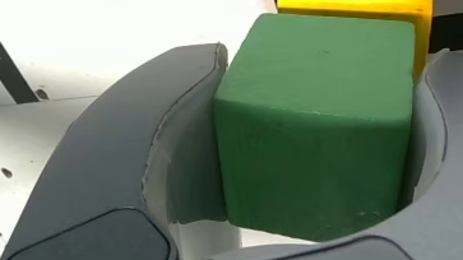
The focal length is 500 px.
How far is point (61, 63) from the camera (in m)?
0.290
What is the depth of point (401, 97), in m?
0.096
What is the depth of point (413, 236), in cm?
6.2
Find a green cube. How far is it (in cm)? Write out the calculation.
Position in the image: (314, 97)
Edge pixels: (216, 122), (408, 133)
Span in pixels = √((408 − 216)² + (133 − 122)²) = 192 px
Actual span ≈ 3.7 cm
Distance = focal length × actual span ÷ span in pixels = 500 × 3.7 ÷ 192 = 9.6 cm
